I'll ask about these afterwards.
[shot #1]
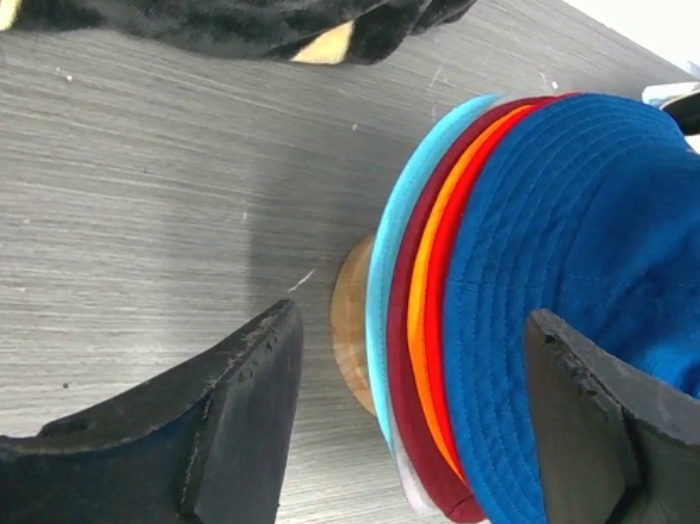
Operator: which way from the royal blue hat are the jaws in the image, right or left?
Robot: left
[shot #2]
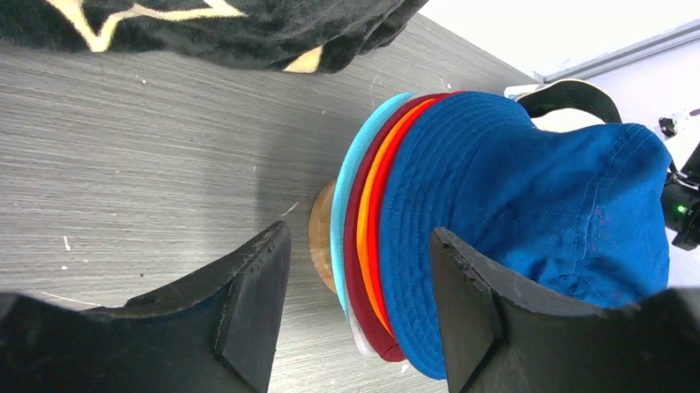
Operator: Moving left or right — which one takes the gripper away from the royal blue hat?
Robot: left
